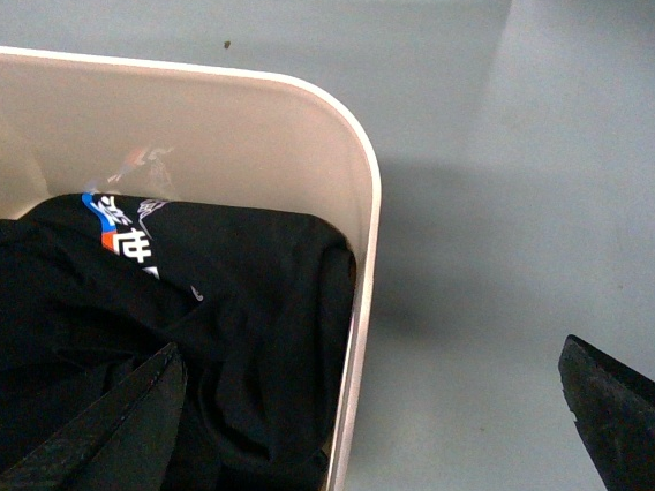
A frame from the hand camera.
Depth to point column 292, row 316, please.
11.4 inches.
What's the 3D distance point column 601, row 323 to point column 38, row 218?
18.8 inches.
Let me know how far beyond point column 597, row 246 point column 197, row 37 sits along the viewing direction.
3.1 inches.
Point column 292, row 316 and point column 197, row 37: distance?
13.3 inches.
